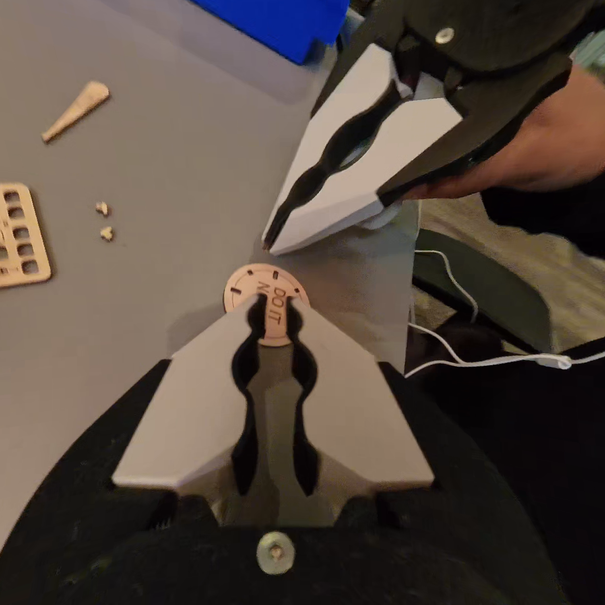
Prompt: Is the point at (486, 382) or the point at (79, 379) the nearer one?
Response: the point at (79, 379)

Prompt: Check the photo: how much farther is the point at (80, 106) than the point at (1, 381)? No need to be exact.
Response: 7 cm

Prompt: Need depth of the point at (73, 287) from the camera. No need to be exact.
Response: 15 cm

